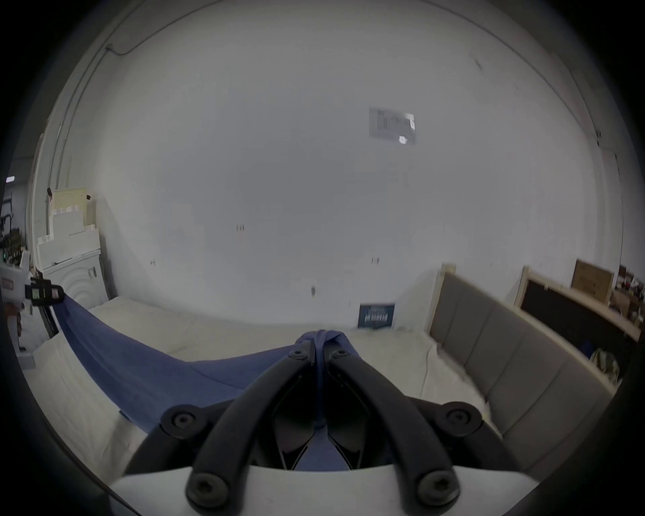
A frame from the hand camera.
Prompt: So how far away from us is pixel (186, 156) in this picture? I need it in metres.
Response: 0.73

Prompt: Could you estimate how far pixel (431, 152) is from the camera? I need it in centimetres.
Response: 71

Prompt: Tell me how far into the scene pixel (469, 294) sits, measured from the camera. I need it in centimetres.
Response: 55

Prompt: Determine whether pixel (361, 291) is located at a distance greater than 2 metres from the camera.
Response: No

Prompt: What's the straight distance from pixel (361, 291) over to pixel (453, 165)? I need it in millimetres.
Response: 773

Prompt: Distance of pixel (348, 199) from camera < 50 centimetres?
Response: No

